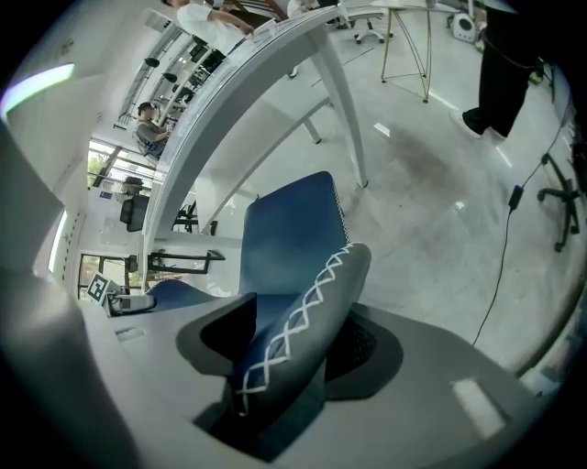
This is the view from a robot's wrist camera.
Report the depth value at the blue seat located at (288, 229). 13.4 in
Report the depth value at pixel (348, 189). 30.6 in
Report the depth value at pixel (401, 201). 24.2 in
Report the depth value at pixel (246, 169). 15.5 in
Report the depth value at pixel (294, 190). 14.9 in
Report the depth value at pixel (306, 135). 38.2 in
